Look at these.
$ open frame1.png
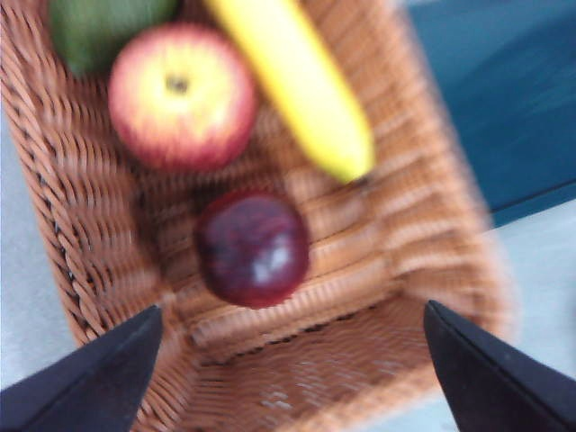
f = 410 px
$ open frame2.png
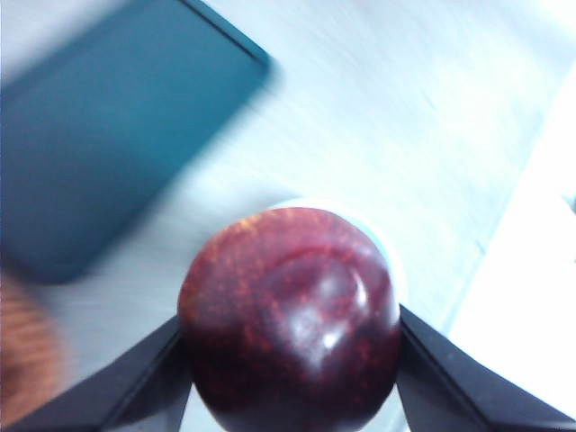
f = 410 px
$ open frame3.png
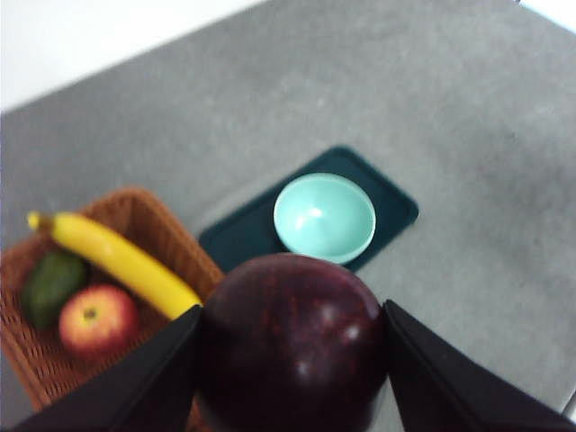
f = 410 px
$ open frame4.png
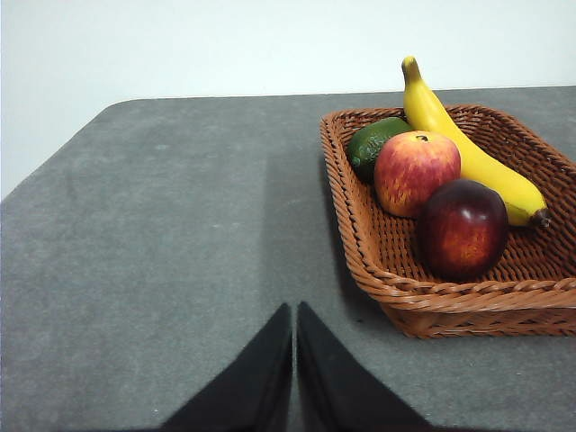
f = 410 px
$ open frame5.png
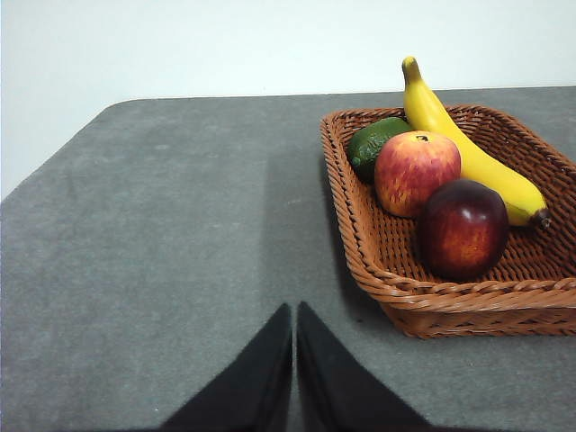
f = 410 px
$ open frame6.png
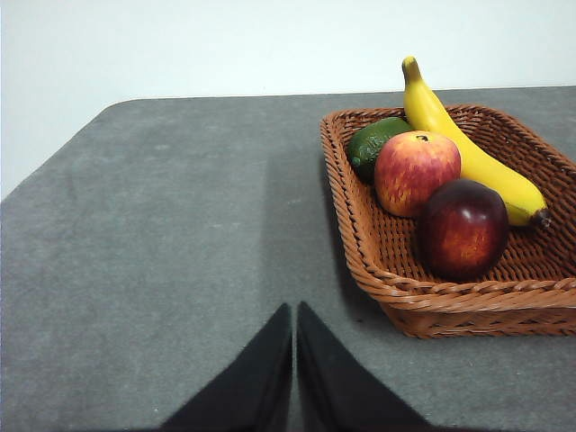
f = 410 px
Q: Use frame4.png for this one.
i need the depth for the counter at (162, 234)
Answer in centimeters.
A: 36.4 cm.
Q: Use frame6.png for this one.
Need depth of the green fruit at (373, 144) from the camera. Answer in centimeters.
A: 38.6 cm.
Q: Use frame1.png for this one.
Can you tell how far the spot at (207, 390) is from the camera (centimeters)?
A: 21.8 cm.
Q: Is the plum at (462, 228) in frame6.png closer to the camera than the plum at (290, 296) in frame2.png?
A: Nope.
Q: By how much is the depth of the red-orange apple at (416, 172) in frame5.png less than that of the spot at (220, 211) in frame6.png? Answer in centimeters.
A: 7.3 cm.
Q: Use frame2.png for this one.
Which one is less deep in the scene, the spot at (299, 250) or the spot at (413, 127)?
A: The spot at (299, 250).
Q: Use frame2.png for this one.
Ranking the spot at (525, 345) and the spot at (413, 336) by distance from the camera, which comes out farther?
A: The spot at (525, 345).
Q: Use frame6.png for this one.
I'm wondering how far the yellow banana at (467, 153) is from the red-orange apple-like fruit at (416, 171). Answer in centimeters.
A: 7.6 cm.
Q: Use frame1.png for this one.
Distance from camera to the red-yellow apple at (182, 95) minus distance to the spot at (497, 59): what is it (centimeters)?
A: -9.7 cm.
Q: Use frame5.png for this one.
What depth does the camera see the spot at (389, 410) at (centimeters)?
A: 7.0 cm.
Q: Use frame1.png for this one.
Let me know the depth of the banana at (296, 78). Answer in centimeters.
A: 21.1 cm.
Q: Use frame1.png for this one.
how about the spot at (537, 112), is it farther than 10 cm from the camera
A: Yep.
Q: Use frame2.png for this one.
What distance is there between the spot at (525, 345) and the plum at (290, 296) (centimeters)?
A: 36.8 cm.
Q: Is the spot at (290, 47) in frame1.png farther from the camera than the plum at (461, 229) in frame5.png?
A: Nope.
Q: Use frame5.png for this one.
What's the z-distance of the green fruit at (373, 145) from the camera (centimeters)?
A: 38.6 cm.
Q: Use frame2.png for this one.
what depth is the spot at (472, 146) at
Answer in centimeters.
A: 42.0 cm.
